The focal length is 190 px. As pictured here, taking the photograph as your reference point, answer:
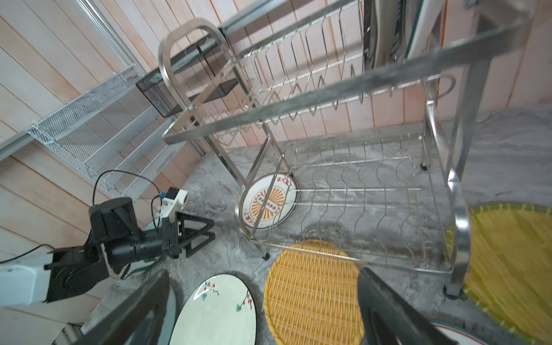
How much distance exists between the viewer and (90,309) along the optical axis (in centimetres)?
64.4

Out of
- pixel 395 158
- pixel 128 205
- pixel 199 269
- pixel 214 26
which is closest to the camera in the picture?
pixel 214 26

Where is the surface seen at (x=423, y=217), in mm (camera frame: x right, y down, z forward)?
(292, 82, 349)

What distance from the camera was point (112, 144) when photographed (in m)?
0.608

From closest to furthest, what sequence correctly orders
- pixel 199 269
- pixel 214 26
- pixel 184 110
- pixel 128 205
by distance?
pixel 184 110 < pixel 214 26 < pixel 128 205 < pixel 199 269

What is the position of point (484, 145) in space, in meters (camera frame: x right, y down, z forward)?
(0.441, -0.044, 0.383)

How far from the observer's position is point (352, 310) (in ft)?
0.963

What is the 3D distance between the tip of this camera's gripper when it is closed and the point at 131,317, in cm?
5.2

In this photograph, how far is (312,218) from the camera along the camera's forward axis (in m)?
0.451

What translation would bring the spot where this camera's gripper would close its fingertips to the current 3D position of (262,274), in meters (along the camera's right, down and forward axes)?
(0.001, 0.161, 0.321)

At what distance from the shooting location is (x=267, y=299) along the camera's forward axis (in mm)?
355

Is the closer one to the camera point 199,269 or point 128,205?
point 128,205

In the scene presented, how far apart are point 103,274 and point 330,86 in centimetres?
46.9

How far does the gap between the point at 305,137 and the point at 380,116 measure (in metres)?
0.242

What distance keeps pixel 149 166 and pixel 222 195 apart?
11.56 inches

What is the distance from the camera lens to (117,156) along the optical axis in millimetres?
650

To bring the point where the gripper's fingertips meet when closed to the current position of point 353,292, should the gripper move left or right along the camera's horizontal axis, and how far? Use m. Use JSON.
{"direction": "right", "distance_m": 0.146}

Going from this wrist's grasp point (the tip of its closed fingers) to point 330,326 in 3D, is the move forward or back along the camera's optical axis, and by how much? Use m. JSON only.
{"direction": "forward", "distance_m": 0.202}

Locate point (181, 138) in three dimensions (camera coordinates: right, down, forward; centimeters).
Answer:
(-9.6, -3.5, 22.8)

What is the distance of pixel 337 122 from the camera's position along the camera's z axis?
2.014ft

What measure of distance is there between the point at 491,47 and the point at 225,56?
373 millimetres

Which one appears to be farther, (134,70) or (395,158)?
(134,70)

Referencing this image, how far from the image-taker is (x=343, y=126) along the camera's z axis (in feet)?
2.018

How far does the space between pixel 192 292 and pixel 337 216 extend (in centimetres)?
36.6

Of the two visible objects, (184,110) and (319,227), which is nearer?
(184,110)

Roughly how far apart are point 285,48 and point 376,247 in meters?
0.504

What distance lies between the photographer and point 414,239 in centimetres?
33.3
